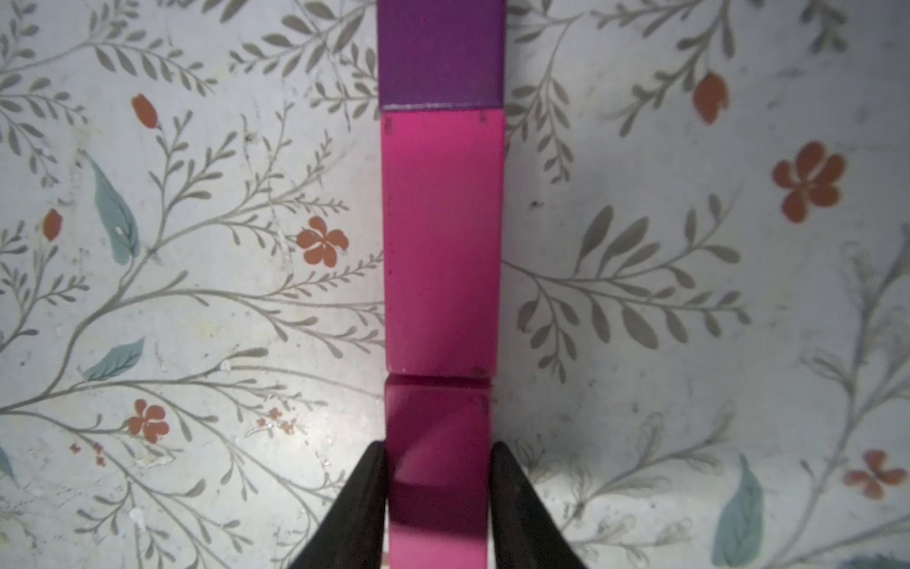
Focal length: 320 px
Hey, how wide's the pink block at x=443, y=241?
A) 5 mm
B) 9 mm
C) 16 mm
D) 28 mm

D

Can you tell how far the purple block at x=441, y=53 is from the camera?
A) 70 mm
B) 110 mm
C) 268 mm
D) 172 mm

A

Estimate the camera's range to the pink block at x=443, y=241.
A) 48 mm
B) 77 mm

B

